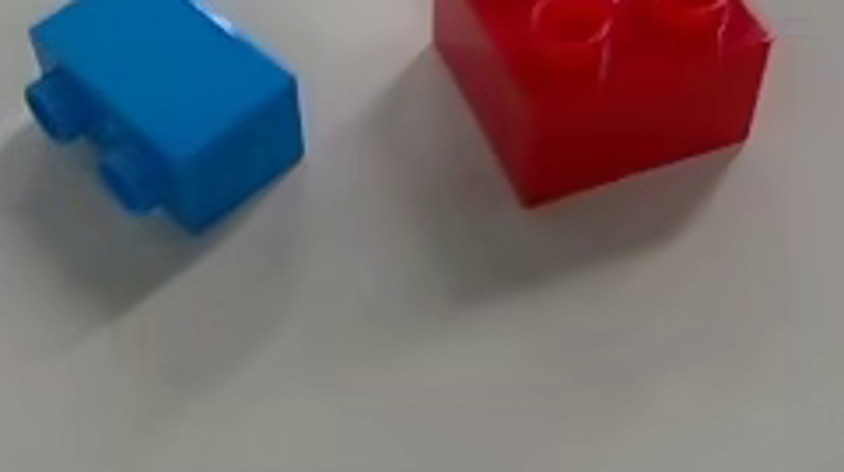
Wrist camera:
### After trading the spots of the small blue brick seen at (183, 110) and the glossy red studded block seen at (604, 57), which way would the small blue brick seen at (183, 110) have moved in the picture, left or right?
right

### After a 180-degree roll of the camera about its lens axis, is the small blue brick seen at (183, 110) pictured to the left or right of the glossy red studded block seen at (604, 57)?
right

